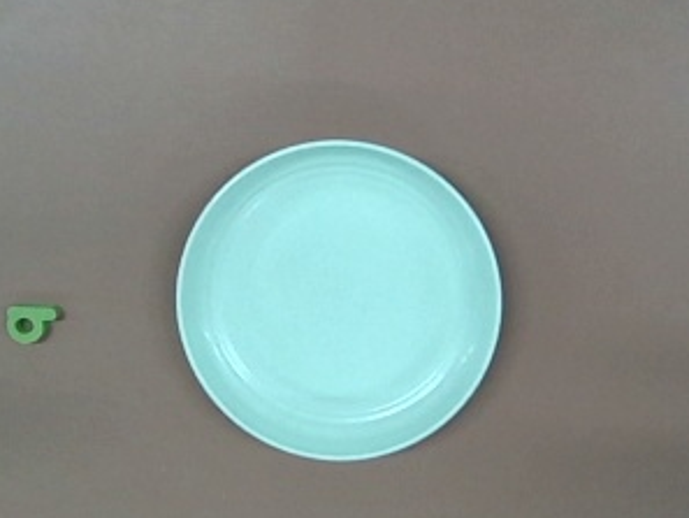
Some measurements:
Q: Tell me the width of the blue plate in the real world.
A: 19.6 cm
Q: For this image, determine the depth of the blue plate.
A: 56.5 cm
